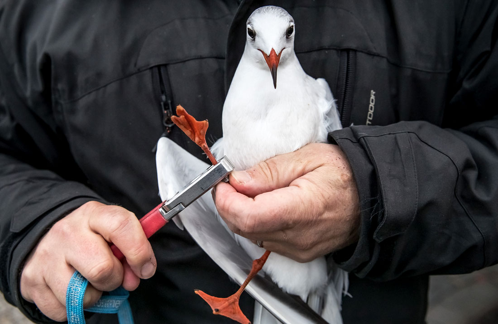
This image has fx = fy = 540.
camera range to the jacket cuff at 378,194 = 44.8 cm
